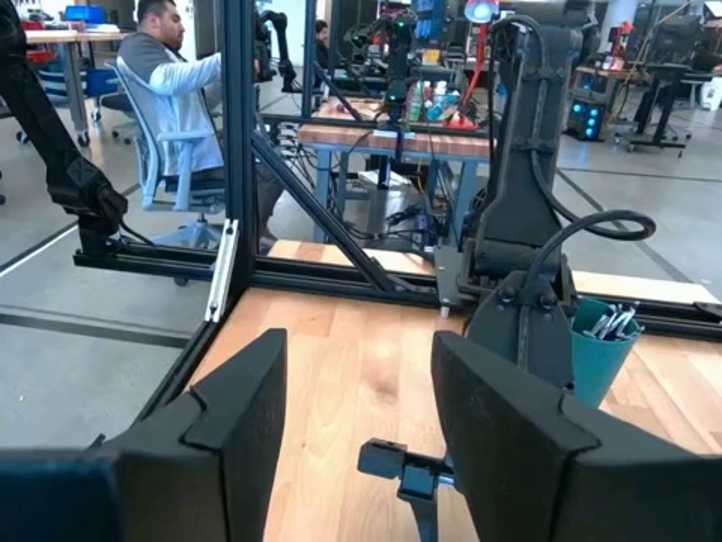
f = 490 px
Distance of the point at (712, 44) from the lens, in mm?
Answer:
5580 millimeters
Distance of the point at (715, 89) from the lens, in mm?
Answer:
5808 millimeters
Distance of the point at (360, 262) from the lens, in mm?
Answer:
718 millimeters
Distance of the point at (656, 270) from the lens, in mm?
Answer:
3070 millimeters
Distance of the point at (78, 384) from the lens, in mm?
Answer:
1681 millimeters
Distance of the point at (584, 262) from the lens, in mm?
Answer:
3087 millimeters
